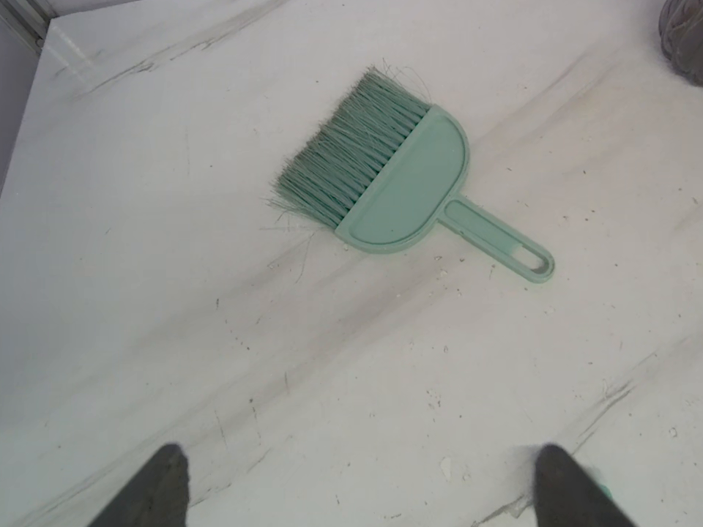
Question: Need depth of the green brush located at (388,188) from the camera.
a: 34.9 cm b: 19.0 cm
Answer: a: 34.9 cm

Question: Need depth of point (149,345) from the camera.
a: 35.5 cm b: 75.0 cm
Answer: a: 35.5 cm

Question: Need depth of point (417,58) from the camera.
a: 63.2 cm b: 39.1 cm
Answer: b: 39.1 cm

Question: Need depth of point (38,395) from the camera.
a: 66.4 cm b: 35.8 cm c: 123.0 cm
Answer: b: 35.8 cm

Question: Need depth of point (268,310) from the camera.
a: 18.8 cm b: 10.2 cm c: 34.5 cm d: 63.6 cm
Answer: c: 34.5 cm

